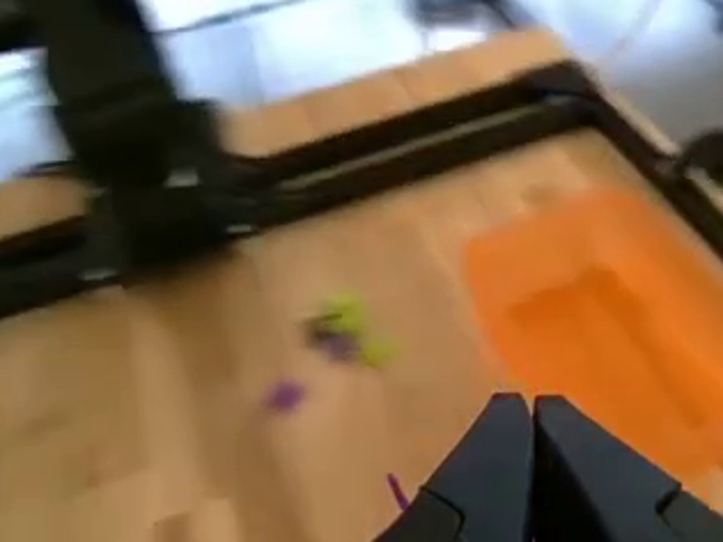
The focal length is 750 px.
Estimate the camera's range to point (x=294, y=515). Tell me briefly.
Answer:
Point (x=294, y=515) sits 17.1 inches from the camera.
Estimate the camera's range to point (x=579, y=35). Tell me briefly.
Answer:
Point (x=579, y=35) sits 96.7 inches from the camera.
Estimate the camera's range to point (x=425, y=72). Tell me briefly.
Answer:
Point (x=425, y=72) sits 29.0 inches from the camera.
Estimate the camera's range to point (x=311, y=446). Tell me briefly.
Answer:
Point (x=311, y=446) sits 18.3 inches from the camera.
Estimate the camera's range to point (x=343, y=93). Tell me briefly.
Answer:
Point (x=343, y=93) sits 29.1 inches from the camera.
